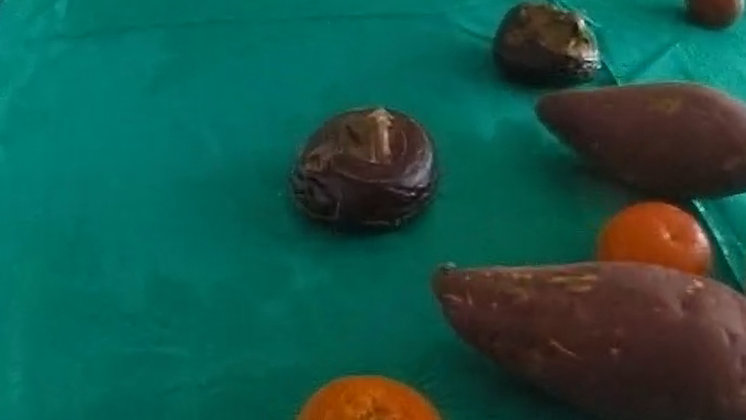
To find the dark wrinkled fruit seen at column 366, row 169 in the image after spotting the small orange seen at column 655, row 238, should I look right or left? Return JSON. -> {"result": "left"}
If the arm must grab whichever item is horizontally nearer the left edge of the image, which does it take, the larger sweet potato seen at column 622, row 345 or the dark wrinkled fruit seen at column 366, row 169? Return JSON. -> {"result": "the dark wrinkled fruit"}
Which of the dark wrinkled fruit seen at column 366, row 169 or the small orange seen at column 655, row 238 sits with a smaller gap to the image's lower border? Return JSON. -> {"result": "the small orange"}
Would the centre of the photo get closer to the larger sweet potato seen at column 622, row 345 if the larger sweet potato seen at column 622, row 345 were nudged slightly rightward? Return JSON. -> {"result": "no"}
